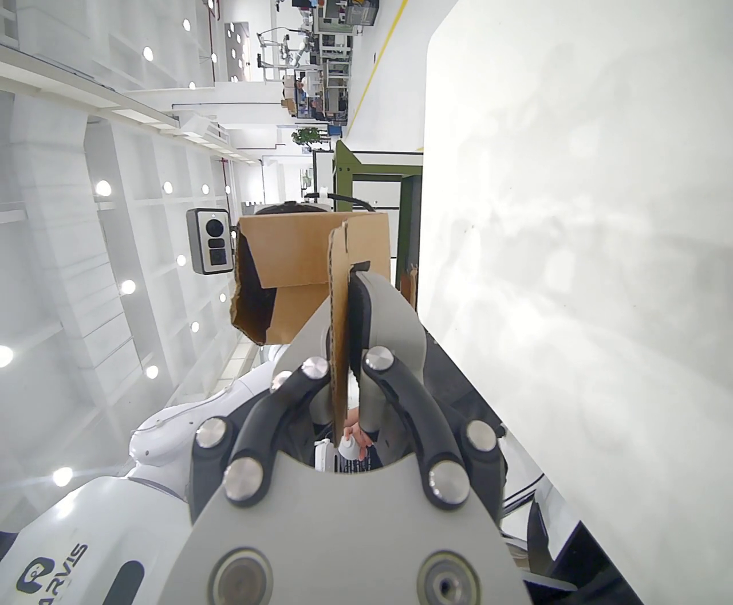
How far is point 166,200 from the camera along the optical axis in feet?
16.578

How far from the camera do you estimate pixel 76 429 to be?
339.4cm

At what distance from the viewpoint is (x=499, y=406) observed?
0.379 meters

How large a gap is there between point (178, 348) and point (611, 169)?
21.327 ft

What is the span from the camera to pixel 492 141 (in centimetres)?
34.5

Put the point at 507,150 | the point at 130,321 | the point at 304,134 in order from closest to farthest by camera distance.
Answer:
the point at 507,150 → the point at 130,321 → the point at 304,134

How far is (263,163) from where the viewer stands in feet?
21.235

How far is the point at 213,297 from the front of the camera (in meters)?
6.430

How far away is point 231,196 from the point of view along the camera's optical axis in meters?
6.893

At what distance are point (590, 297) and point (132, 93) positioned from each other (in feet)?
19.888

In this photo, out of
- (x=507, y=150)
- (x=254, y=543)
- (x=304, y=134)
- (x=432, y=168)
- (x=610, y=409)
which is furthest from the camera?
(x=304, y=134)

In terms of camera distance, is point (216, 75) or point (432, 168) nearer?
point (432, 168)

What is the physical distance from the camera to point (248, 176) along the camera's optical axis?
6.675 m

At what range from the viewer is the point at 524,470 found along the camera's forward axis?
0.661 meters

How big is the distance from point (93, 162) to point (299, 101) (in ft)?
11.488

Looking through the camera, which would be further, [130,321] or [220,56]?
[220,56]

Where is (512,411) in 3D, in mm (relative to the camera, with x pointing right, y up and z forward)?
(206, -161, 351)

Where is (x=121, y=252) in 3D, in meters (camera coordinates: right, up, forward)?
(-3.863, 0.634, 4.290)

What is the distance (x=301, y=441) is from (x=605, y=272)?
0.267m

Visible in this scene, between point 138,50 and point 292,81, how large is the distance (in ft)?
8.009

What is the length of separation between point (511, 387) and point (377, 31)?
3.936m

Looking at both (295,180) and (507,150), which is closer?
(507,150)

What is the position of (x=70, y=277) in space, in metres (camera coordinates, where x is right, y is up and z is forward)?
(-3.923, 0.186, 3.484)
